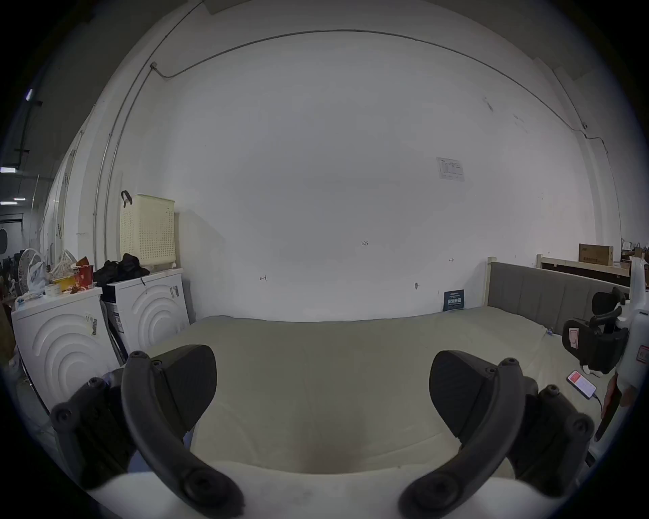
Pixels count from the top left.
The point at (221, 187) has a depth from the camera of 112.5 centimeters.
The point at (314, 97) has a depth from the camera of 103.0 centimeters.
The point at (429, 163) has a depth from the camera of 105.2 centimeters.
The point at (408, 366) has a depth from the camera of 59.4 centimeters.
